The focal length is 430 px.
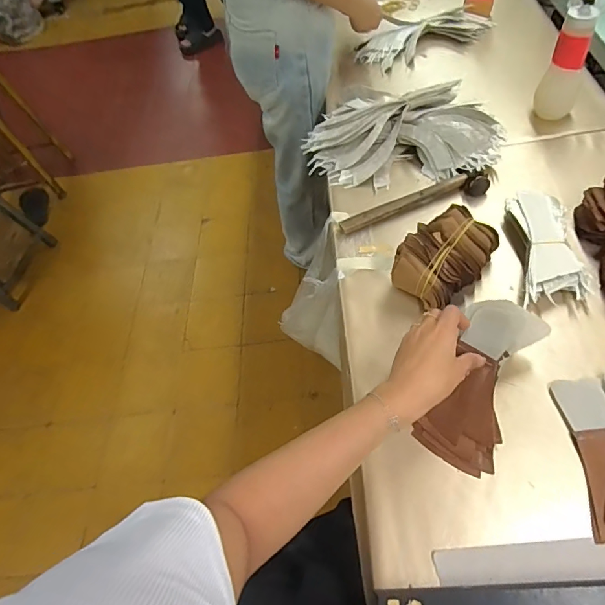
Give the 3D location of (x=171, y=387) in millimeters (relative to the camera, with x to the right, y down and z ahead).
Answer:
(-402, 263, 1381)

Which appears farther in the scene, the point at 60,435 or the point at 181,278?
the point at 181,278

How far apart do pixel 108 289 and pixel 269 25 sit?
117.2 centimetres

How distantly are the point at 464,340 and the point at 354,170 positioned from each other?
37.4 centimetres

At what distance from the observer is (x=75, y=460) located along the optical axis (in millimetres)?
1265

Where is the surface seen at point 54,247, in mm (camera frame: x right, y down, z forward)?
(-965, -220, 1755)

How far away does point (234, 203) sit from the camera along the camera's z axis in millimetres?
1744

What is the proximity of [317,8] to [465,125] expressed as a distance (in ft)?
1.123

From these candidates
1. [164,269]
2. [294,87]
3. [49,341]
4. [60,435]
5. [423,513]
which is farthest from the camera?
[164,269]

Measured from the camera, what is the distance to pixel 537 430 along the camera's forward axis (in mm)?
465

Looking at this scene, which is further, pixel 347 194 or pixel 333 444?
pixel 347 194

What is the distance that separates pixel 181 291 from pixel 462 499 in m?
1.317

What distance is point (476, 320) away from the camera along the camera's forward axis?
48.7 centimetres

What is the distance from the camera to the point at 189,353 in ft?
4.731

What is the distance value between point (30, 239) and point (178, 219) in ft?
1.737

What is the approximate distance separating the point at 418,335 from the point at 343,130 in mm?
449

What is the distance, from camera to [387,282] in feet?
1.997

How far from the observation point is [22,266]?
166.5cm

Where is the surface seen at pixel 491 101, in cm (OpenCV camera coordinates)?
(37.3, -39.6, 80.5)

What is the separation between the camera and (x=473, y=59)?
0.879 m

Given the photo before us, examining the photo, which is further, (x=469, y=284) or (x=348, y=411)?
(x=469, y=284)

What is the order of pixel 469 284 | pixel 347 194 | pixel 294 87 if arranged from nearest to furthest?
1. pixel 469 284
2. pixel 347 194
3. pixel 294 87

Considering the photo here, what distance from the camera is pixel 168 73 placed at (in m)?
2.413
